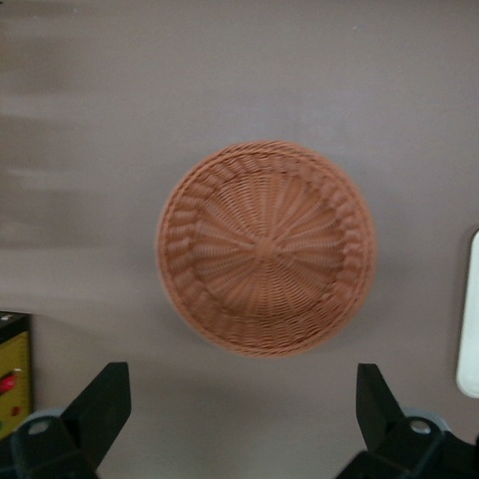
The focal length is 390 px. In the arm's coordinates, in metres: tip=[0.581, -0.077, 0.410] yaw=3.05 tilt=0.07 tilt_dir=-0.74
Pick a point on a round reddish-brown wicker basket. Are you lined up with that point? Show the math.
Round reddish-brown wicker basket: pixel (266, 241)
Spot straight below the gripper: (281, 247)
Error right in the picture: about -0.021 m
Error up in the picture: about 0.008 m
Picture right, in the arm's axes = (cos(yaw), sin(yaw)) = (cos(3.05), sin(3.05)) = (-0.996, 0.091)
Picture up, in the arm's axes = (-sin(yaw), cos(yaw)) = (-0.091, -0.996)
Move = error right * picture right + error up * picture up = -0.021 * (-0.996, 0.091) + 0.008 * (-0.091, -0.996) = (0.020, -0.010) m
Goal = tip + move = (0.581, -0.077) + (0.020, -0.010) = (0.601, -0.087) m
Distance to move = sqrt(0.020^2 + (-0.010)^2) = 0.022 m
Lined up (within 0.02 m)? 0.022 >= 0.02, so no
